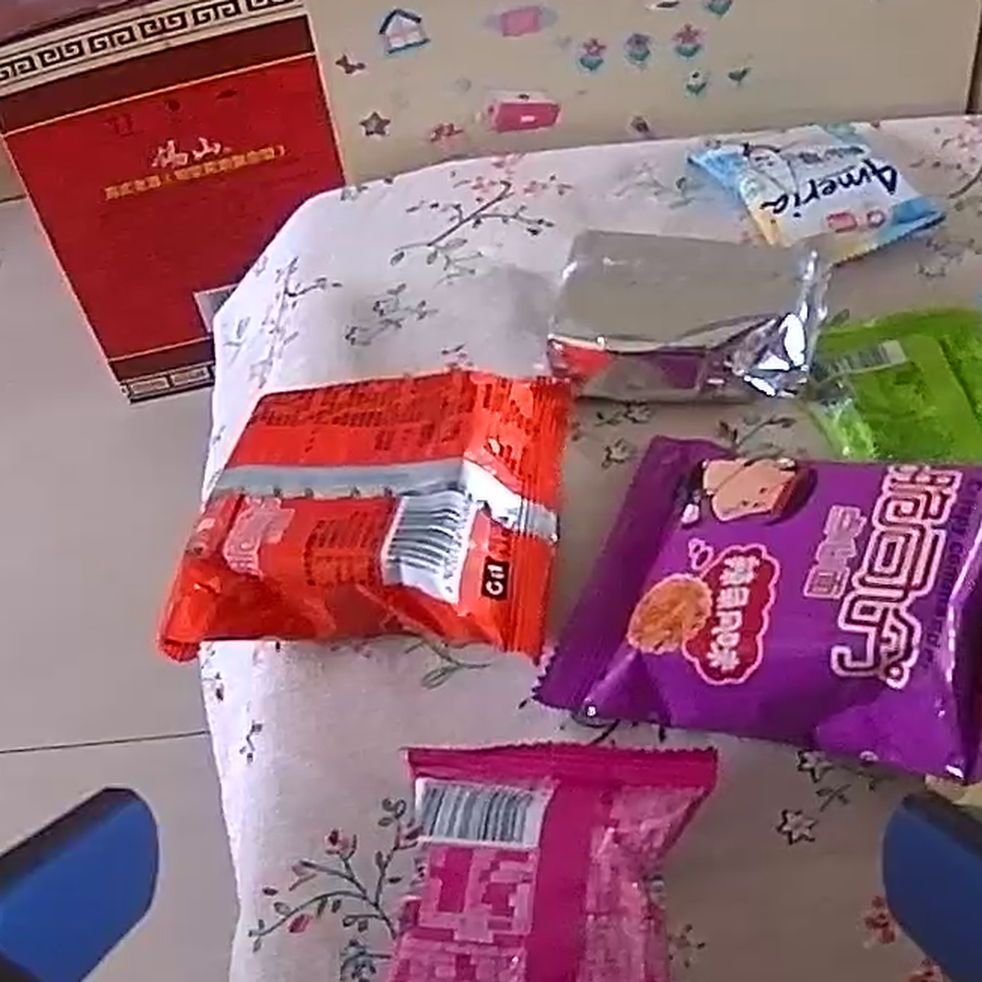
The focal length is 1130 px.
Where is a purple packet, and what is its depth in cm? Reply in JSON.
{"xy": [809, 610], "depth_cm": 24.4}
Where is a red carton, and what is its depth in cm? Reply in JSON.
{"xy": [160, 158], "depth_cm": 61.7}
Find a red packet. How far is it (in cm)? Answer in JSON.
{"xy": [372, 533], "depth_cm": 27.5}
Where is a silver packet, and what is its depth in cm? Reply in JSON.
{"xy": [687, 317], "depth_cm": 31.9}
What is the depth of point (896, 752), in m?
0.24
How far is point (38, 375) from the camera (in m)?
0.80
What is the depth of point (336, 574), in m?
0.27
